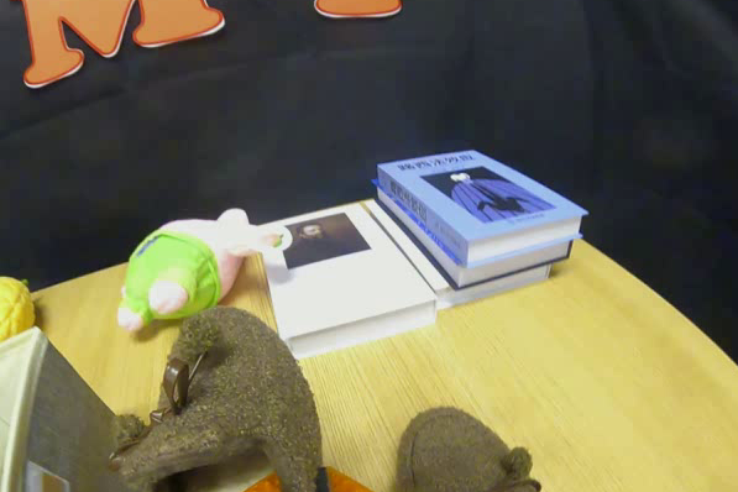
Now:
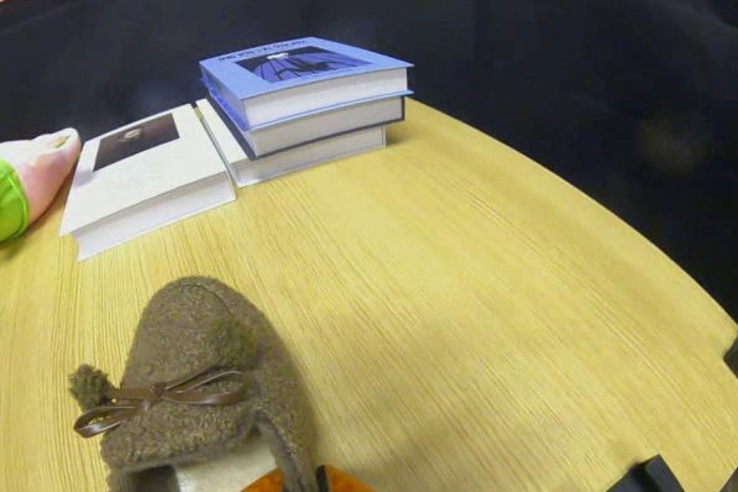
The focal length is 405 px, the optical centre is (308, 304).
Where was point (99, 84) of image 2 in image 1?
[259, 160]
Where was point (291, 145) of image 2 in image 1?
[486, 279]
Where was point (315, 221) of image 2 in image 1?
[509, 348]
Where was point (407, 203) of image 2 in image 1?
[573, 334]
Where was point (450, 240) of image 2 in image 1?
[607, 369]
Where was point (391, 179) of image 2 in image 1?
[557, 312]
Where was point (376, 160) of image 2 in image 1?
[543, 292]
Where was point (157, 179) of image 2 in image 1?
[371, 298]
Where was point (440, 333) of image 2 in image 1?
[606, 444]
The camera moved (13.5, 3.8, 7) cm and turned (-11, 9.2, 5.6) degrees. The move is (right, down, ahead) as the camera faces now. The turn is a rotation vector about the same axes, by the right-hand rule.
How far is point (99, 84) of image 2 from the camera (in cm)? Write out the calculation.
In image 1: (259, 160)
Lens distortion: too large to triangulate
Depth ≈ 53.2 cm
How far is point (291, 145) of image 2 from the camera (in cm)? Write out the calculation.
In image 1: (486, 279)
Lens distortion: too large to triangulate
Depth ≈ 34.8 cm
